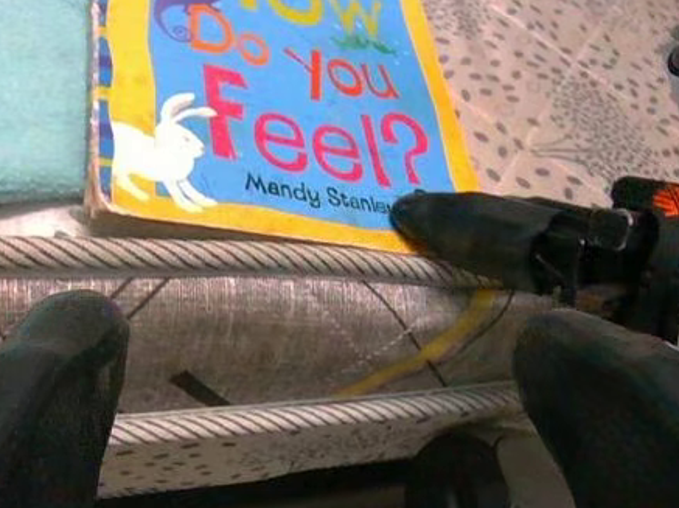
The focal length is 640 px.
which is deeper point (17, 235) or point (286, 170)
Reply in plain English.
Out of point (17, 235) and point (286, 170), the one further from the camera is point (286, 170).
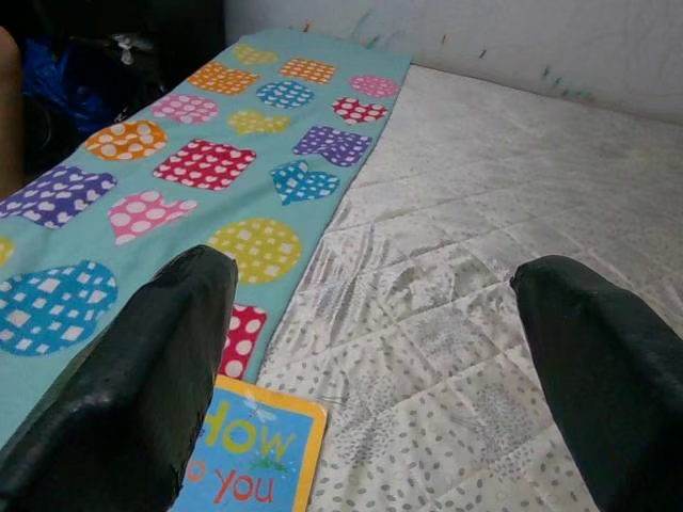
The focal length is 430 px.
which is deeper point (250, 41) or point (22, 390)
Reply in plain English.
Out of point (250, 41) and point (22, 390), the one further from the camera is point (250, 41).
